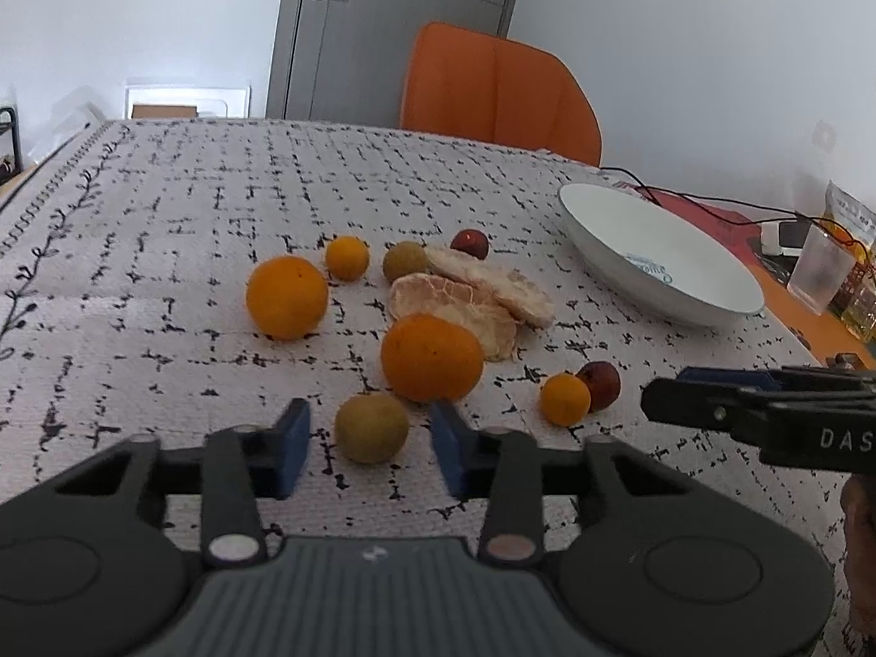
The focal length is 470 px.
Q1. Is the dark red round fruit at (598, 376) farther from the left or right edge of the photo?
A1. Left.

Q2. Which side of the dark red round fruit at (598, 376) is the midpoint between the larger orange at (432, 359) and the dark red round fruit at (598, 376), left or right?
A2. Left.

